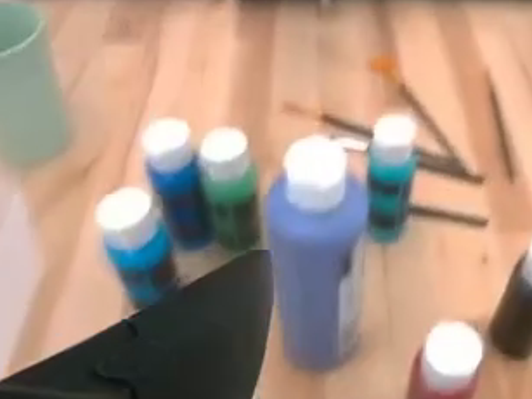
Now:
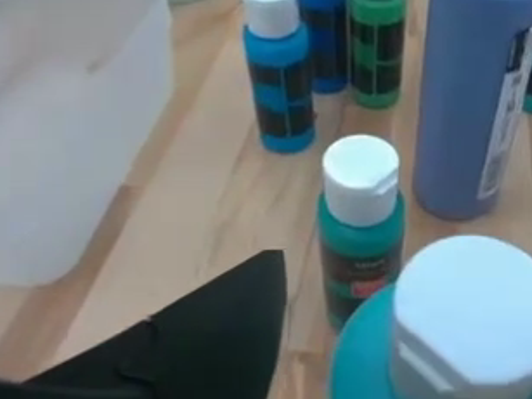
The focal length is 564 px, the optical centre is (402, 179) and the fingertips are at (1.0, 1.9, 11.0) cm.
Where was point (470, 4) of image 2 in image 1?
[303, 241]
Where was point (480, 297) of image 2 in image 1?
out of view
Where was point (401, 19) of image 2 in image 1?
[253, 194]
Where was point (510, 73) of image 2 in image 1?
[344, 276]
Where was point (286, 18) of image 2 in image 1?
[144, 230]
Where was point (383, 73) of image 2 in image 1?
[244, 235]
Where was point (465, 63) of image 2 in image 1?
[307, 279]
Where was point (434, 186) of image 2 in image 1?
[301, 352]
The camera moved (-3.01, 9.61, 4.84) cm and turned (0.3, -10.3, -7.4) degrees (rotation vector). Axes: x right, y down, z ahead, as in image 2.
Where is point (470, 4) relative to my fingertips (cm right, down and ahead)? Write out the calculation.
Match in image 1: (303, 241)
Lens distortion: small
Corrected for the turn = (303, 241) rotated by (-0.3, 10.3, 7.4) degrees = (398, 236)
Shift in y = 236 − 4 = 232 px
Pixels from centre = 236 − 179 = 57 px
Depth = (focal length × move down − pixels from centre × move ahead) / shift = (564 × 9.61 − 57 × 4.84) / 232 = (5420.04 − 275.88) / 232 = 5144.16 / 232 = 22.2 cm
Right of the camera = (x − centre x) × depth / focal length = (470 − 402) × 22.2 / 564 = 2.7 cm
Down from the camera = (y − centre y) × depth / focal length = (4 − 179) × 22.2 / 564 = -6.9 cm
Offset = (right, down, depth) − fingertips = (2.7, -6.9, 22.2) − (1.0, 1.9, 11.0) = (1.7, -8.8, 11.2) cm
Between the fingers? no
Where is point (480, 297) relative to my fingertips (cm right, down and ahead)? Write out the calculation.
Match in image 1: out of view, so can't triangulate
Depth ≈ 9.2 cm
Right of the camera = (x − centre x) × depth / focal length = (480 − 402) × 9.2 / 564 = 1.3 cm
Down from the camera = (y − centre y) × depth / focal length = (297 − 179) × 9.2 / 564 = 1.9 cm
Offset = (right, down, depth) − fingertips = (1.3, 1.9, 9.2) − (1.0, 1.9, 11.0) = (0.3, 0.0, -1.8) cm
Between the fingers? yes
